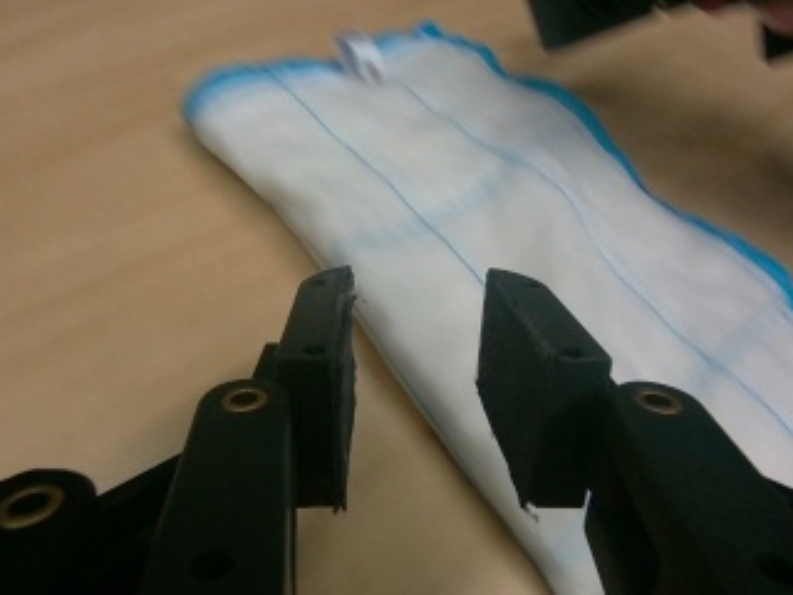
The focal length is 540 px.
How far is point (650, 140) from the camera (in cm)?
23.5
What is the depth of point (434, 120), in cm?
22.2
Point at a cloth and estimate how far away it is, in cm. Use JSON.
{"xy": [439, 172], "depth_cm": 20.4}
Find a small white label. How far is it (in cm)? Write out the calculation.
Pixel: (360, 55)
Edge pixels: (338, 58), (382, 58)
Apparent size = 382 - 338 = 44 px
True size ≈ 1.8 cm
Distance from the camera = focal length × true size / apparent size = 540 × 1.8 / 44 = 22.1 cm
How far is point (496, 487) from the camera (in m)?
0.131
